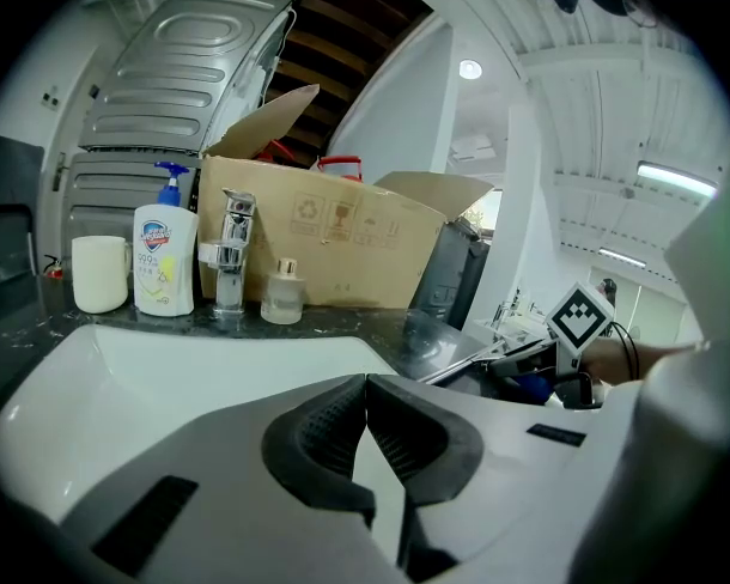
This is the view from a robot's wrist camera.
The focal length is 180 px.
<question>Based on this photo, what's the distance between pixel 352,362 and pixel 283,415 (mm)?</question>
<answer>198 millimeters</answer>
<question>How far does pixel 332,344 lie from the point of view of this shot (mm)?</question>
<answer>284 millimeters</answer>
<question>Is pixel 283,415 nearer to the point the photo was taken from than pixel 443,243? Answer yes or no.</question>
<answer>yes</answer>
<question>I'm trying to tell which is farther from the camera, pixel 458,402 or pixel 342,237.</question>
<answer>pixel 342,237</answer>
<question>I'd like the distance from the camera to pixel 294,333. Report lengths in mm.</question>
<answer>282 millimeters</answer>
